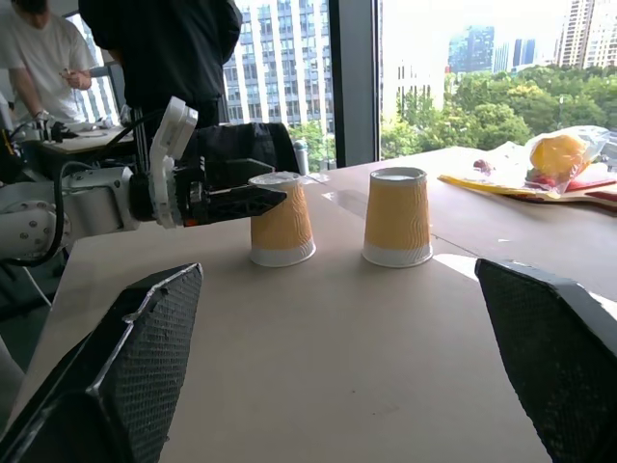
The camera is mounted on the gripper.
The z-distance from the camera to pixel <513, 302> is 85 millimetres.
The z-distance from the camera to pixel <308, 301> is 345 millimetres.
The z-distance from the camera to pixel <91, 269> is 447 millimetres.
